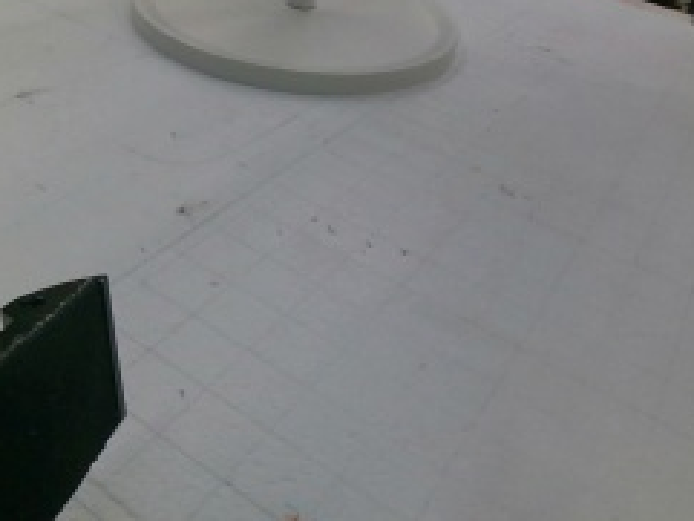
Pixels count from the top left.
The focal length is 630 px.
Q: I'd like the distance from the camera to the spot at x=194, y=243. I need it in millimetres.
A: 238 mm.
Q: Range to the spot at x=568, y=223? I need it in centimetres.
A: 28.9 cm.
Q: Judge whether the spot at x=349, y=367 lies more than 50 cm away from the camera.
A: No.
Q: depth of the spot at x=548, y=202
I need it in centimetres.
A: 30.2 cm.
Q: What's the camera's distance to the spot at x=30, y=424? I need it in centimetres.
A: 7.2 cm.
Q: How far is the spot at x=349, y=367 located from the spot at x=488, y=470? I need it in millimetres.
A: 53 mm.
